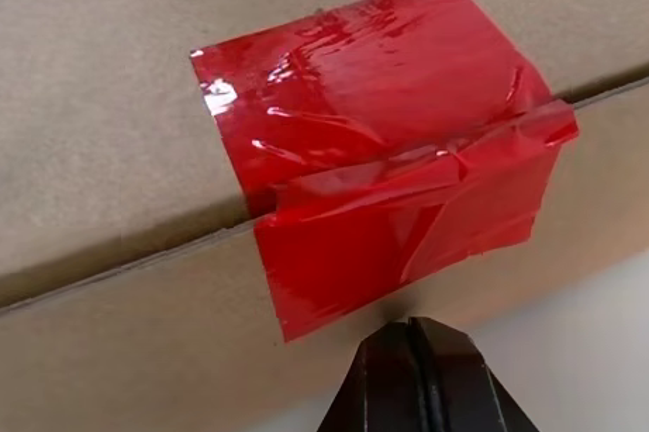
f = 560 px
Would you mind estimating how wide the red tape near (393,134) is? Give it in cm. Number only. 4.1
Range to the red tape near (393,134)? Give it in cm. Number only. 6.7
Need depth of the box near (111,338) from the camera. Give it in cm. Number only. 6.7
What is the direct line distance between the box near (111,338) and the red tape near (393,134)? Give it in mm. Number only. 42
